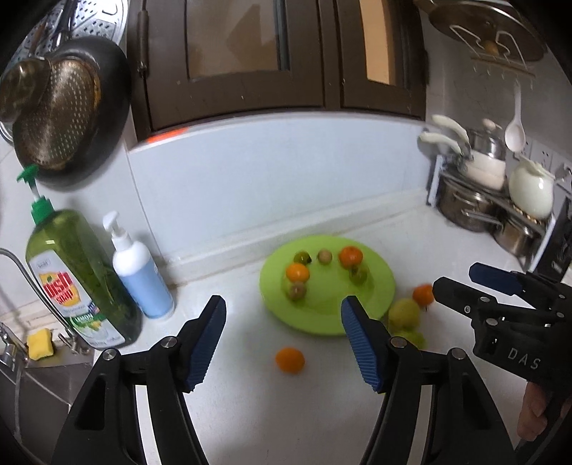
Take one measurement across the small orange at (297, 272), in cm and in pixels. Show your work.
True size ≈ 3.7 cm
Edges: (285, 272), (309, 272)
Size in the image = 309 - 285 = 24 px
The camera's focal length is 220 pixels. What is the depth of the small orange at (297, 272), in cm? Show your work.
Depth = focal length * true size / size in the image = 220 * 3.7 / 24 = 33.9 cm
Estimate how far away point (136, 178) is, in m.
0.261
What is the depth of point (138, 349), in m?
0.254
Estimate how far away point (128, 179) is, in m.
0.255
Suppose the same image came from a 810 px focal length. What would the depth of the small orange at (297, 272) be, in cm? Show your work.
Depth = focal length * true size / size in the image = 810 * 3.7 / 24 = 124.9 cm
